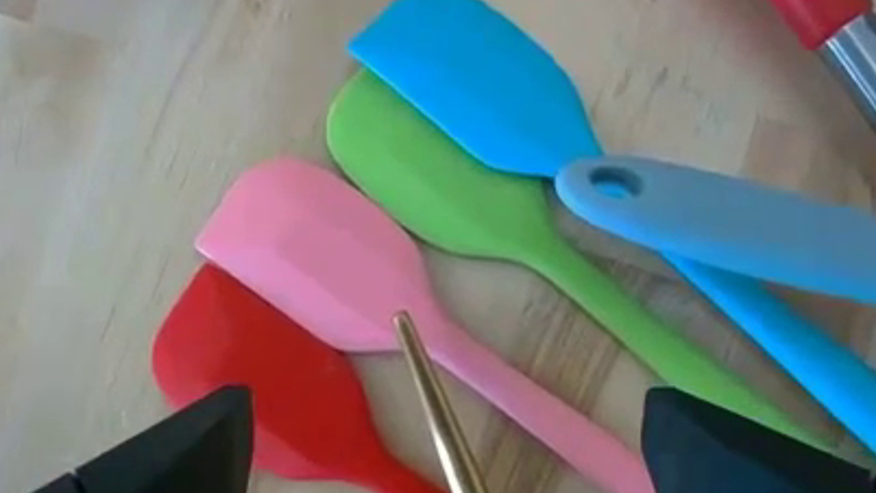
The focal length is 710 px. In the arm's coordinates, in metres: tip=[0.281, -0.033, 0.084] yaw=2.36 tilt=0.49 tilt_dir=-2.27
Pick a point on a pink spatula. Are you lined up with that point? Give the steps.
Pink spatula: at (299, 234)
Spot straight below the gripper: (440, 406)
Offset right in the picture: about -0.037 m
Offset up in the picture: about 0.045 m
Picture right, in the arm's axes = (cos(yaw), sin(yaw)) = (cos(2.36), sin(2.36)) = (-0.710, 0.704)
Picture up, in the arm's axes = (-sin(yaw), cos(yaw)) = (-0.704, -0.710)
Move = offset right * picture right + offset up * picture up = -0.037 * (-0.710, 0.704) + 0.045 * (-0.704, -0.710) = (-0.005, -0.058) m
Goal = tip + move = (0.281, -0.033) + (-0.005, -0.058) = (0.276, -0.091) m
Length of the move = sqrt((-0.005)^2 + (-0.058)^2) = 0.058 m
Lined up (within 0.02 m)? 0.058 >= 0.02, so no
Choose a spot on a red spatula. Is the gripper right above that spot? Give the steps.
Red spatula: at (232, 341)
Spot straight below the gripper: (440, 406)
Offset right in the picture: about -0.056 m
Offset up in the picture: about 0.018 m
Picture right, in the arm's axes = (cos(yaw), sin(yaw)) = (cos(2.36), sin(2.36)) = (-0.710, 0.704)
Picture up, in the arm's axes = (-sin(yaw), cos(yaw)) = (-0.704, -0.710)
Move = offset right * picture right + offset up * picture up = -0.056 * (-0.710, 0.704) + 0.018 * (-0.704, -0.710) = (0.027, -0.052) m
Goal = tip + move = (0.281, -0.033) + (0.027, -0.052) = (0.308, -0.085) m
Length of the move = sqrt(0.027^2 + (-0.052)^2) = 0.059 m
Lined up (within 0.02 m)? 0.059 >= 0.02, so no
